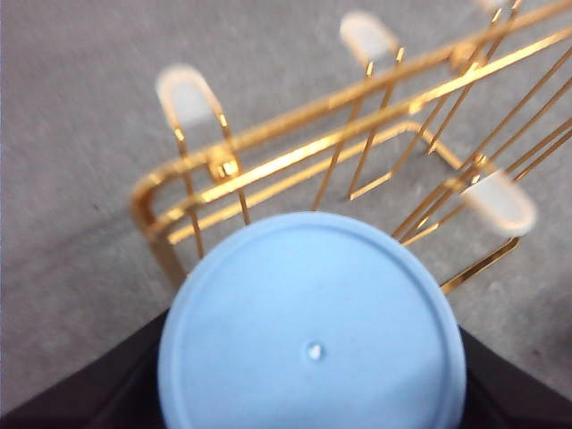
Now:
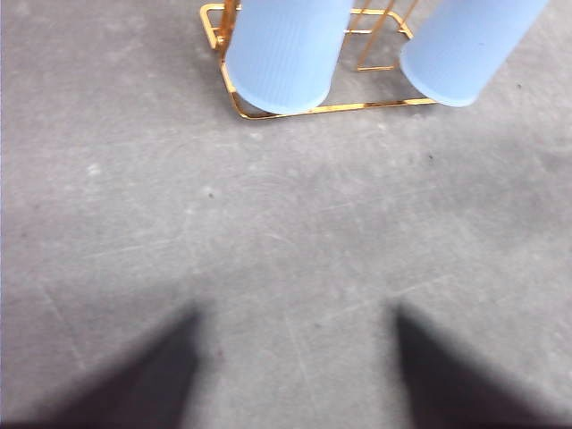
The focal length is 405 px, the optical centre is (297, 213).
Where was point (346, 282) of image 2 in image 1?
out of view
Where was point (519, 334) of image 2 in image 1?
out of view
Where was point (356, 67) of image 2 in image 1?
hidden
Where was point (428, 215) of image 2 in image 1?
out of view
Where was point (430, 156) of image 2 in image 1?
[535, 352]
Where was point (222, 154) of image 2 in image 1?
out of view
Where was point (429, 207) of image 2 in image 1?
out of view
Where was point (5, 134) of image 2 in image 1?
out of view
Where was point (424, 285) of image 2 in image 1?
out of view
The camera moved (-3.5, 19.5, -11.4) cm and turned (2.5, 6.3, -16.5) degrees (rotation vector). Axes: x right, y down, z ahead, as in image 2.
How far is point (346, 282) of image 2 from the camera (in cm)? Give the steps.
Same point in image 1: out of view, so can't triangulate
Estimated depth: about 30.4 cm
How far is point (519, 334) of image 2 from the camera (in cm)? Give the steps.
Same point in image 1: out of view, so can't triangulate
Estimated depth: about 33.3 cm
